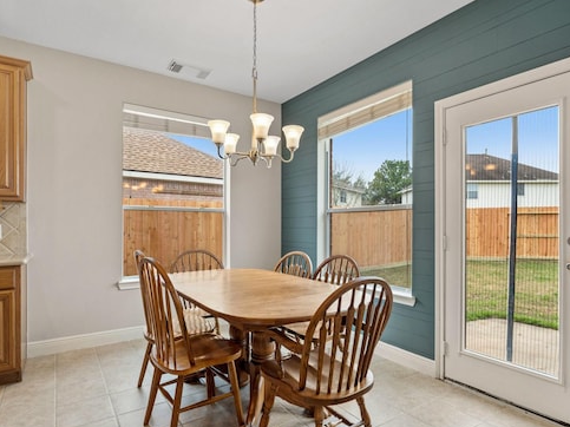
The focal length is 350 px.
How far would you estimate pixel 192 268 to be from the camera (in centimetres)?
368

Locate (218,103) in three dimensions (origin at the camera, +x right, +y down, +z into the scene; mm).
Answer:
(-775, -1279, 4105)

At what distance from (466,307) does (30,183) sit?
3737 millimetres

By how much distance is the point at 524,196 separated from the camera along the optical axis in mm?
2368

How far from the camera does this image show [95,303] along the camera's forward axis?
130 inches

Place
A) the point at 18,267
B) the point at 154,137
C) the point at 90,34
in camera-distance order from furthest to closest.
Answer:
the point at 154,137
the point at 90,34
the point at 18,267

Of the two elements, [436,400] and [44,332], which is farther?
[44,332]

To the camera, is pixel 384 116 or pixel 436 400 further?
pixel 384 116

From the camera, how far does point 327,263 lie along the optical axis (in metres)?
2.99

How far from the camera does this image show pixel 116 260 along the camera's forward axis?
3.44 meters

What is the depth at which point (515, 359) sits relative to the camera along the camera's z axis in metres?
2.36

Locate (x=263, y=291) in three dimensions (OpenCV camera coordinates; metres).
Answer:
(-0.14, 0.49, 2.19)

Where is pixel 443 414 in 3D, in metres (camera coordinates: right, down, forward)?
(0.99, 1.27, 2.23)

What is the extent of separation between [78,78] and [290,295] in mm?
2890

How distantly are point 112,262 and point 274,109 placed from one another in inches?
106

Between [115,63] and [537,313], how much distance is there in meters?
4.07

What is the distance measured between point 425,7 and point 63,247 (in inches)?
142

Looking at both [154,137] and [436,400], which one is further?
[154,137]

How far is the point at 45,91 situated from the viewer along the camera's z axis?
10.2 ft

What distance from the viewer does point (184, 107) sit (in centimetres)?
385

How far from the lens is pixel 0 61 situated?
8.53ft

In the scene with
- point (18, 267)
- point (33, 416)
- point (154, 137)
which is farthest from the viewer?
point (154, 137)

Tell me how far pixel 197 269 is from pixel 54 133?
179 centimetres
